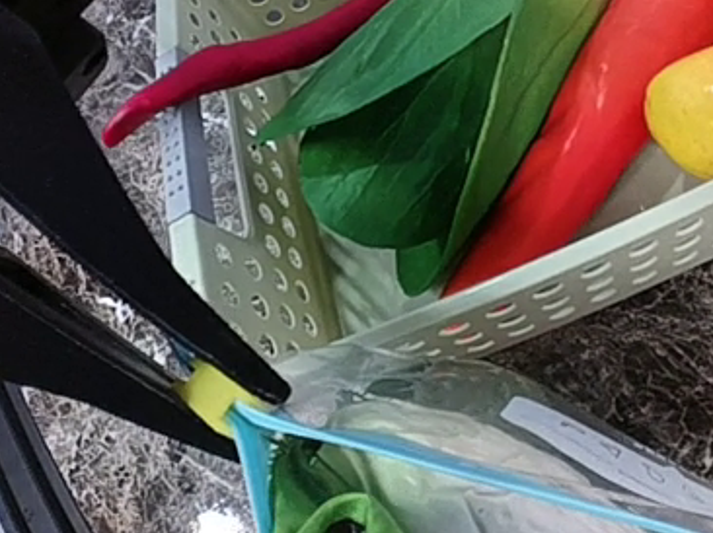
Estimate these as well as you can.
Kindly provide the distance between point column 657, row 98 and point column 182, row 399.
A: 0.342 meters
B: 0.173 meters
C: 0.088 meters
D: 0.677 meters
B: 0.173 meters
Kindly provide the distance between point column 663, row 253 and point column 562, row 41.
A: 0.045 meters
B: 0.084 meters
B: 0.084 meters
Kindly provide the distance between point column 191, row 341 and point column 550, row 261.
A: 0.211 meters
B: 0.454 meters
C: 0.045 meters
D: 0.098 meters
D: 0.098 meters
Estimate the distance from the camera to point column 182, row 399.
A: 0.074 meters
B: 0.107 meters
B: 0.107 meters
Depth estimate for point column 76, row 242, please.
A: 0.555 meters
B: 0.092 meters
C: 0.306 meters
D: 0.168 meters
B: 0.092 meters
Work out how far point column 657, row 98 is from the camera's viewpoint.
A: 0.058 meters
B: 0.107 meters
C: 0.362 meters
D: 0.197 meters
D: 0.197 meters
What's the camera depth reading for point column 550, row 261?
A: 0.249 meters
B: 0.166 meters
B: 0.166 meters
